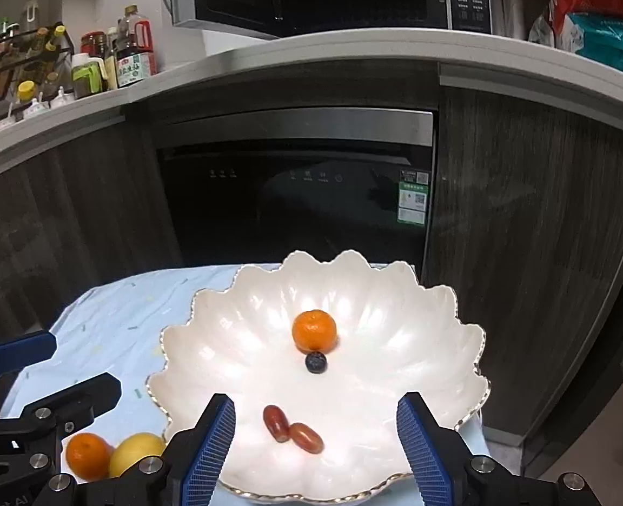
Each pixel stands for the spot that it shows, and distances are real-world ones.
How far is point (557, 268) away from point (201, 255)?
744 mm

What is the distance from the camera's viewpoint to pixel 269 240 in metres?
0.660

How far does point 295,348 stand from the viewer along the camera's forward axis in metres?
0.339

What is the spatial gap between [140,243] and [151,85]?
38.1 centimetres

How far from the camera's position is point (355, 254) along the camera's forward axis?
0.381 metres

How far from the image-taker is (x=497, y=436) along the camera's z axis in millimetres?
607

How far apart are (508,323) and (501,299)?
5.0 centimetres

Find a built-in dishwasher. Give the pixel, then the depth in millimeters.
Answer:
[300, 192], 573 millimeters

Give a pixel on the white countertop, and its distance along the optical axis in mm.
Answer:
(310, 55), 416 mm

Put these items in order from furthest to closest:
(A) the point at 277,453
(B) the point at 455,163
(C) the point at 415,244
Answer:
(C) the point at 415,244 > (B) the point at 455,163 > (A) the point at 277,453

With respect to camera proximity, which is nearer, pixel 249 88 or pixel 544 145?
pixel 544 145

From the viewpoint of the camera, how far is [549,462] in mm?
420

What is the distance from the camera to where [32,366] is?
320mm

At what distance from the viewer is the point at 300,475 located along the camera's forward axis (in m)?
0.207

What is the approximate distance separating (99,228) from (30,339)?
0.591m

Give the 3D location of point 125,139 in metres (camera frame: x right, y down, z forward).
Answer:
(-0.419, -0.278, 0.651)

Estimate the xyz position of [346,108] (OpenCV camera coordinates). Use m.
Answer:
(0.050, -0.215, 0.460)

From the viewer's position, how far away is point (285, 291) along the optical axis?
0.376 metres

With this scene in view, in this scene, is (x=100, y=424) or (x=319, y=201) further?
(x=319, y=201)
